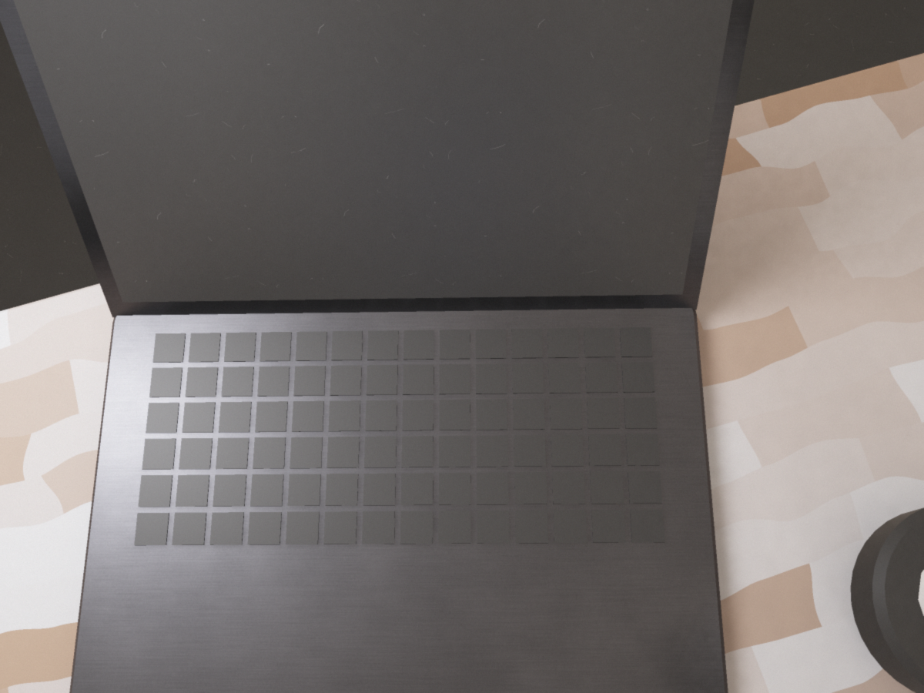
what is distance of the point at 525,165 to the camera
[1] 20.7 centimetres
[2] 10.0 centimetres
[3] 42.7 centimetres
3
How far from the camera would you say the laptop at 395,338 is?
[1] 48.4 centimetres
[2] 73.8 centimetres
[3] 112.6 centimetres
[4] 31.7 centimetres
1
depth of the point at 866,475
[1] 46.7 centimetres
[2] 225.9 centimetres
[3] 102.7 centimetres
[4] 21.2 centimetres
1
how far away is the point at 889,312 from the camera in this shot
[1] 96.6 centimetres
[2] 49.2 centimetres
2
Please determine whether the point at 209,90 is closer to the camera than the point at 464,313.
[1] Yes
[2] No
1
